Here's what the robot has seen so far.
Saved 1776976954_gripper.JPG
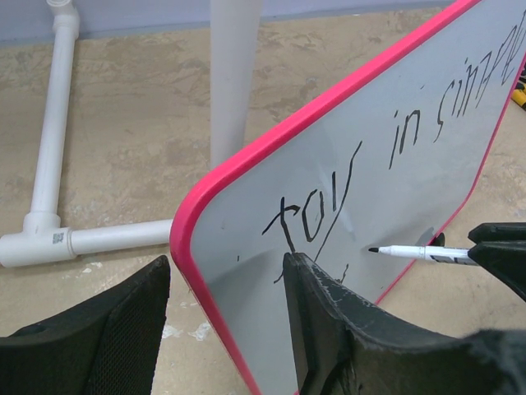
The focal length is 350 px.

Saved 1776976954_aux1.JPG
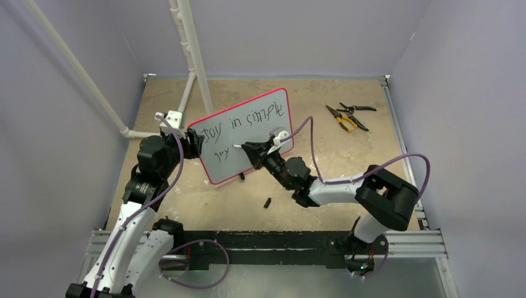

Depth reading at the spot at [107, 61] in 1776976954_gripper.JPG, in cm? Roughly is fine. 51
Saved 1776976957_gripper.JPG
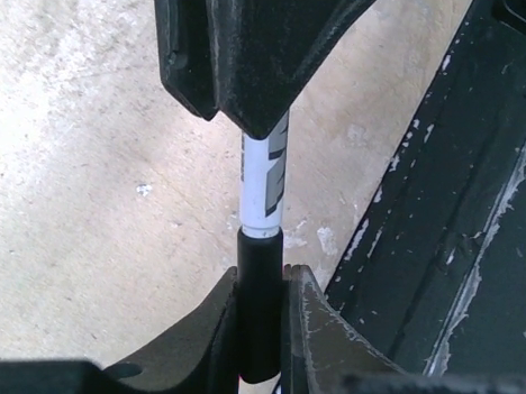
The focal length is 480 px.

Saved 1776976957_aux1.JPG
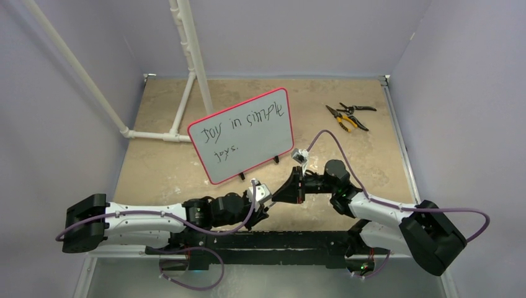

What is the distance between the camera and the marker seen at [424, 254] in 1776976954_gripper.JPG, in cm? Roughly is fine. 23
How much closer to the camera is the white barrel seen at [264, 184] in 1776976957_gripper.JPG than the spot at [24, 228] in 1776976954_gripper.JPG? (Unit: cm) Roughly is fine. 26
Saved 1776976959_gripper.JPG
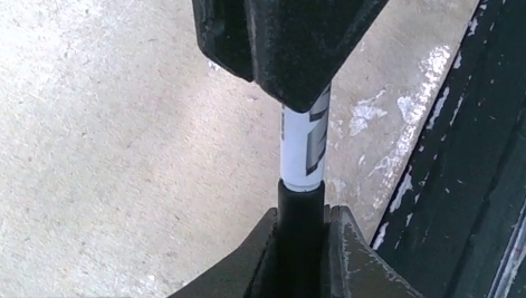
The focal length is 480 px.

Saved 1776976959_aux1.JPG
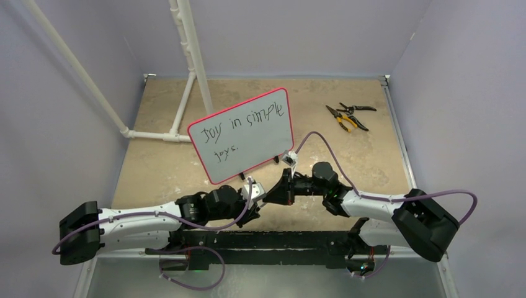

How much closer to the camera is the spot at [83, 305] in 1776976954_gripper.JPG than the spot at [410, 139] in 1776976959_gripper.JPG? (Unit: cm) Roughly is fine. 13
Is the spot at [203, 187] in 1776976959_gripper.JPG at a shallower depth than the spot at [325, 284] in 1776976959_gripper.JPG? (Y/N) N
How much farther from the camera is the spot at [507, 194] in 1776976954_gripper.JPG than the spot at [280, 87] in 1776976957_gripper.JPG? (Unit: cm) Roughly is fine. 39
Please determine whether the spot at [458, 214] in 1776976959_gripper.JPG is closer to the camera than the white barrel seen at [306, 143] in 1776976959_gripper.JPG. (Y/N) N
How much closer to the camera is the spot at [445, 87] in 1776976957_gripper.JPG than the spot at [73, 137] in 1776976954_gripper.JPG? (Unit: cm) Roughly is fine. 18
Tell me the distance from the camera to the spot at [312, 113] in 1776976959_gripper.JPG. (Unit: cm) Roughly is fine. 9
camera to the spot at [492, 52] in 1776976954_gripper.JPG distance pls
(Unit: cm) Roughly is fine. 25
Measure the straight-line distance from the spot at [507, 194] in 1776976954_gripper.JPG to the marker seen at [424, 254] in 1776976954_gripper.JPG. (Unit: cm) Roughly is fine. 34
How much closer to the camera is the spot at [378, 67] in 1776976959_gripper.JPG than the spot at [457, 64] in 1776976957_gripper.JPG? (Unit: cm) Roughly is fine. 4
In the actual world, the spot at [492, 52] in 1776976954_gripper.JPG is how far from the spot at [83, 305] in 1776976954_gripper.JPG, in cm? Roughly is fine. 29
